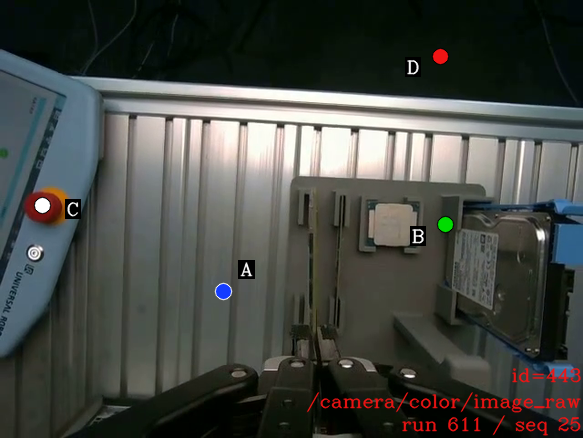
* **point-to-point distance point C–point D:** 127 centimeters
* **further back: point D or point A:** point D
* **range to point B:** 37 centimeters
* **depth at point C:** 33 centimeters
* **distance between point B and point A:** 25 centimeters
